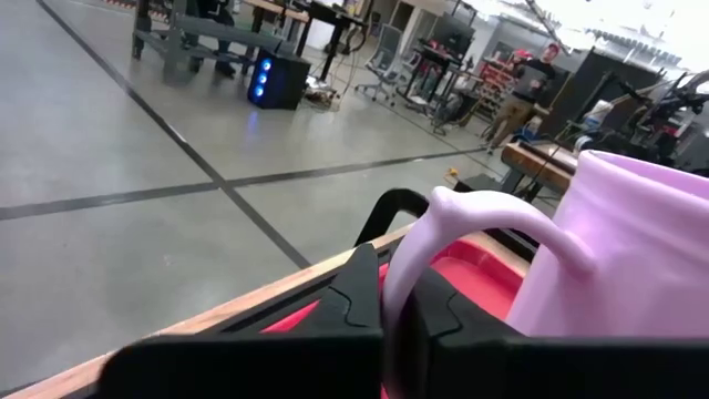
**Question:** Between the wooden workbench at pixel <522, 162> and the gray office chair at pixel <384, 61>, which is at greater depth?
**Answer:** The gray office chair, I'd say.

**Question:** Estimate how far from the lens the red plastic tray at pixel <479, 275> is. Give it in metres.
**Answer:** Its depth is about 0.464 m.

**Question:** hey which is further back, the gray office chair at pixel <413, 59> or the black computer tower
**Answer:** The gray office chair is further.

